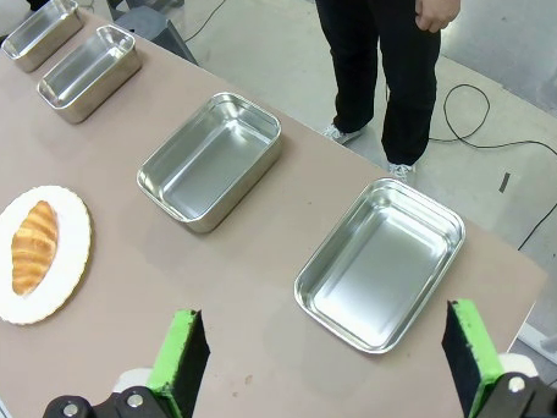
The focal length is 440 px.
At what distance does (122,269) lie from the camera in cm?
57.2

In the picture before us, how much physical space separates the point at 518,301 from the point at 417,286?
12.6 cm

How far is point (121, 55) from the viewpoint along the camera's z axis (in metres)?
0.69

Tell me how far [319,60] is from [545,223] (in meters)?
1.18

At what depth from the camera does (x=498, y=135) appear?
5.123 feet

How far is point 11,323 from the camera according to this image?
0.56 m

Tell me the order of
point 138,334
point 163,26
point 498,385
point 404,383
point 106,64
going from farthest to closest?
point 163,26
point 106,64
point 138,334
point 404,383
point 498,385

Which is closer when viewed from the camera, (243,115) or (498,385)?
(498,385)

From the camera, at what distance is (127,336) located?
52.7 cm

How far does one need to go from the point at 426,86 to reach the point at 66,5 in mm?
955

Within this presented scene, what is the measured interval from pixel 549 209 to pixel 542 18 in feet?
3.66

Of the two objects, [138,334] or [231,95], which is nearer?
[138,334]

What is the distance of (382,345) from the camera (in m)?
0.47

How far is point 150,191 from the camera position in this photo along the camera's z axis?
1.873ft

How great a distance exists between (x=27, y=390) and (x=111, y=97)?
1.651 ft

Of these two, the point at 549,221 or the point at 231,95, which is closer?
the point at 231,95

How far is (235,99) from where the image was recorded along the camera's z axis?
60.2cm

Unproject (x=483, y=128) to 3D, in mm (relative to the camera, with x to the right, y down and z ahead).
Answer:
(802, -312, 1586)

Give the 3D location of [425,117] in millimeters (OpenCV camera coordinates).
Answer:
(451, -279, 1285)

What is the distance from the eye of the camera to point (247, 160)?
0.61m

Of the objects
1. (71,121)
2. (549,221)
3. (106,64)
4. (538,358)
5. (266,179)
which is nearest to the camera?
(266,179)

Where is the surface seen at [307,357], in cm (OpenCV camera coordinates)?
(3.1, 16.8, 48.0)

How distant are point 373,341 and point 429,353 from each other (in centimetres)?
6.6
